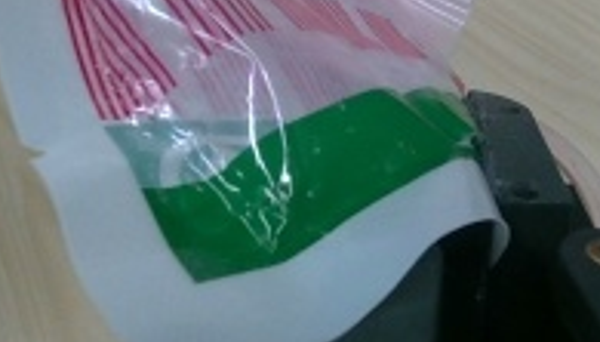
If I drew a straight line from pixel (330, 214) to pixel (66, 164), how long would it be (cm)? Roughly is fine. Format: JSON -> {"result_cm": 3}
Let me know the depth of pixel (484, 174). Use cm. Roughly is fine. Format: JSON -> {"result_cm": 9}
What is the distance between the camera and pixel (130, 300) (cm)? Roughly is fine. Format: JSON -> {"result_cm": 7}
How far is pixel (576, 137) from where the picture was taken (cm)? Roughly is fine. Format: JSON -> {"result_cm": 25}
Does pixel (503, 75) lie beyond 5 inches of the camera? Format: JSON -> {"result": true}
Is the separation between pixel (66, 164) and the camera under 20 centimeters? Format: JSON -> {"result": true}
